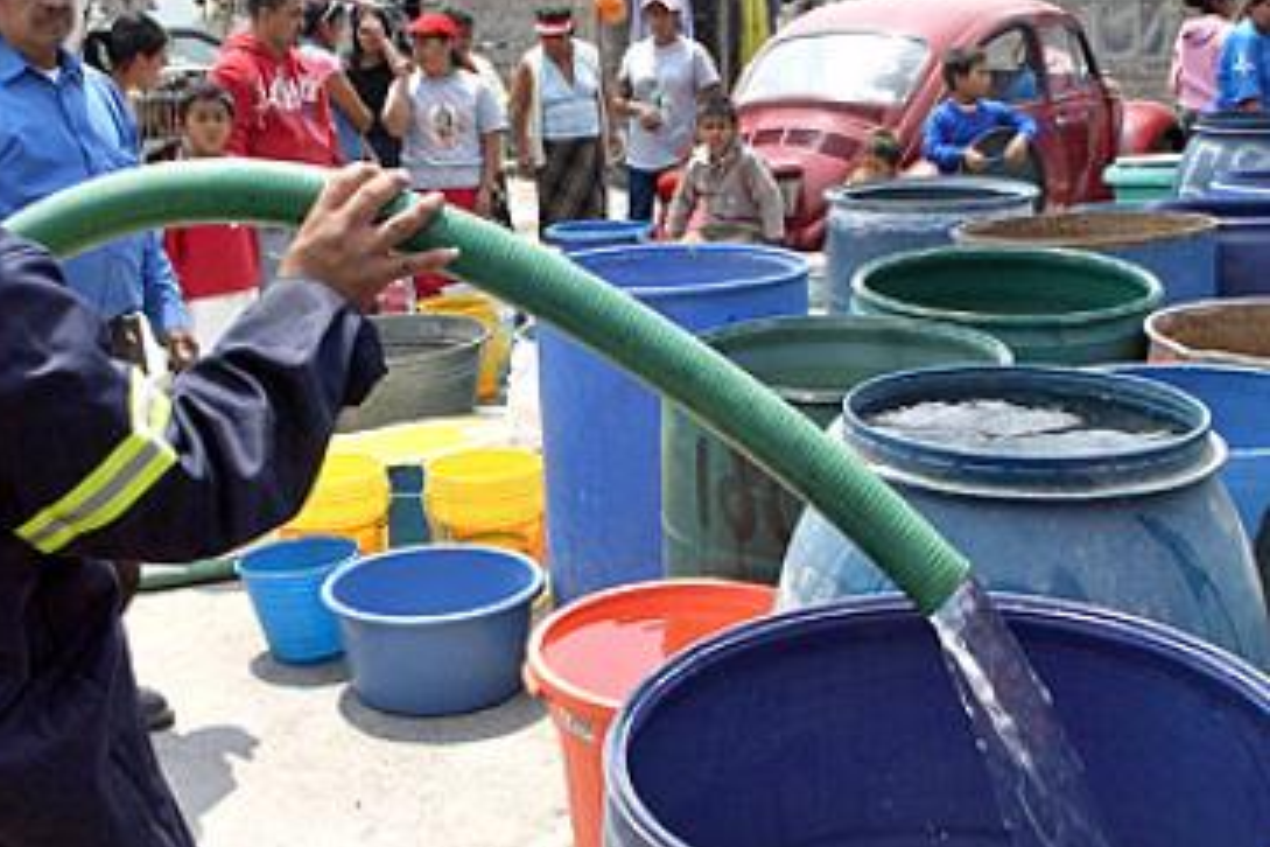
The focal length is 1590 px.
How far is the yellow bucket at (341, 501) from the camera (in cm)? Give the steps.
Endpoints: (279, 532), (388, 532)
Actual size ≈ 30.3 cm
Apparent size = 388 - 279 = 109 px
Depth = focal length · actual size / apparent size = 1590 · 30.3 / 109 = 442.0 cm
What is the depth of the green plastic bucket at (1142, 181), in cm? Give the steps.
Endpoints: (1103, 179), (1180, 175)
Actual size ≈ 33.0 cm
Apparent size = √((1180 - 1103)² + (179 - 175)²) = 77 px
Depth = focal length · actual size / apparent size = 1590 · 33.0 / 77 = 681.4 cm
